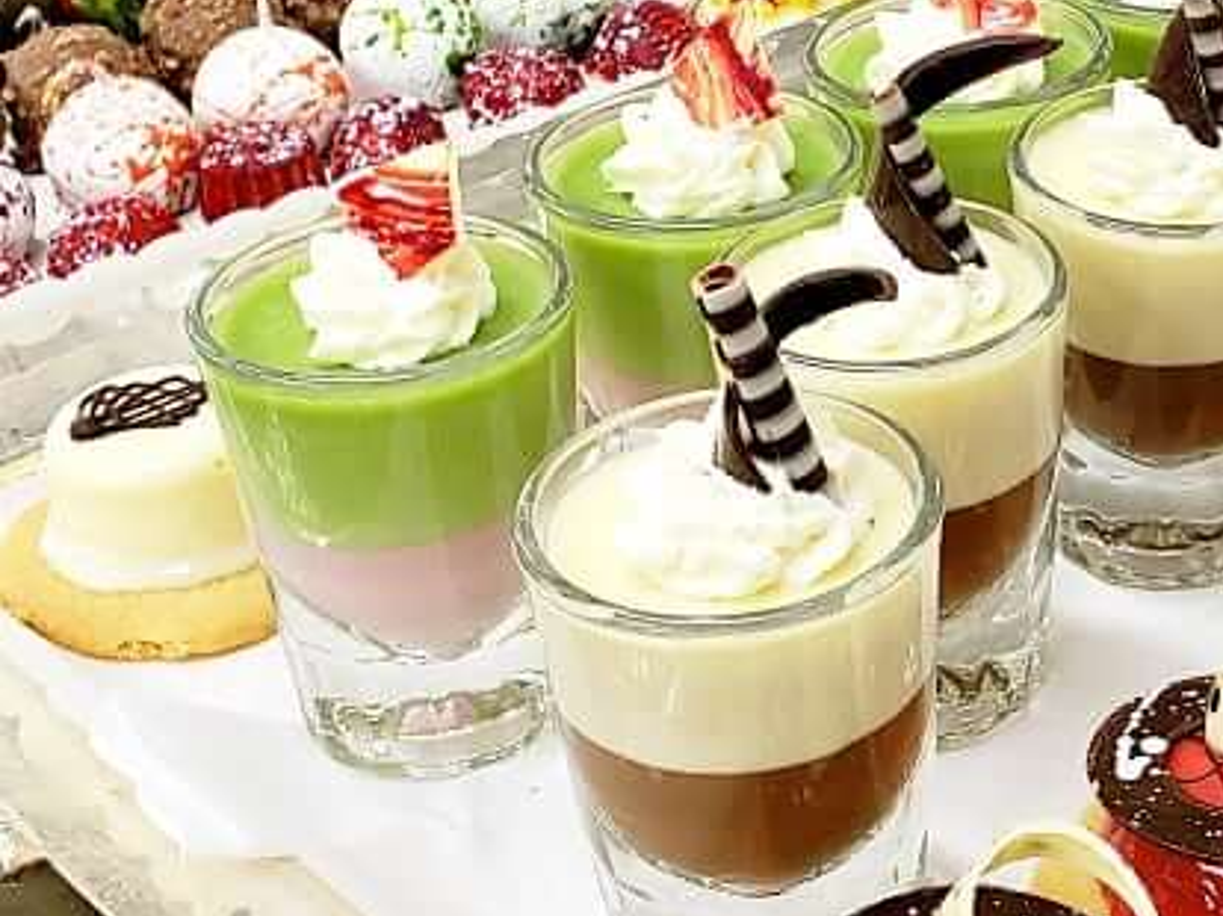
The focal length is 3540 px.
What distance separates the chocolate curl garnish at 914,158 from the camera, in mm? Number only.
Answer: 465
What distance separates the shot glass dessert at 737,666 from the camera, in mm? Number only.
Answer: 415
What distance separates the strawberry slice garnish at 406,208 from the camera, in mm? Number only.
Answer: 465
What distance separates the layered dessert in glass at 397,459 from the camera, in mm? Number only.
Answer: 465
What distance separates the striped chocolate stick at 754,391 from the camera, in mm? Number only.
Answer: 418
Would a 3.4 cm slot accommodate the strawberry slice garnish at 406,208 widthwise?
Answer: yep
